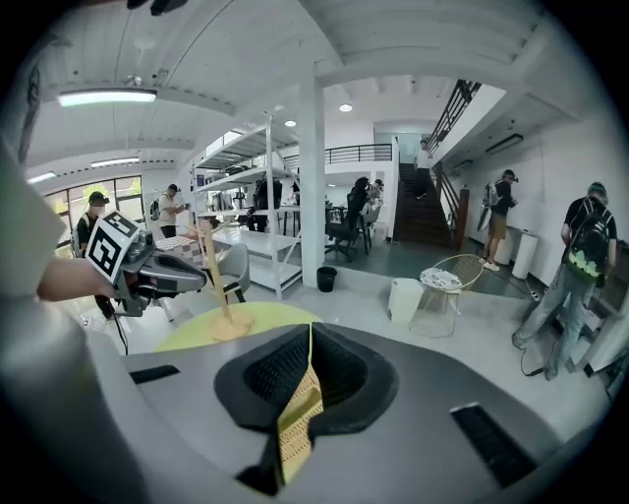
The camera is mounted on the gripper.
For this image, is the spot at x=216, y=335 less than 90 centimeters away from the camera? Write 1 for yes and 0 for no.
1
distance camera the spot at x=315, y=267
I'd say 185.1 centimeters.
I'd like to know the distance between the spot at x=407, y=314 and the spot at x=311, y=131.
My estimate is 214.2 centimeters.
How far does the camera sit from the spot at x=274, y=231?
145.1 centimeters from the camera.
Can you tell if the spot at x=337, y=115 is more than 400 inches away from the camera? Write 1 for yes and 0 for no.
0
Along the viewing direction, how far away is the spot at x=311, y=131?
137.8 centimeters.
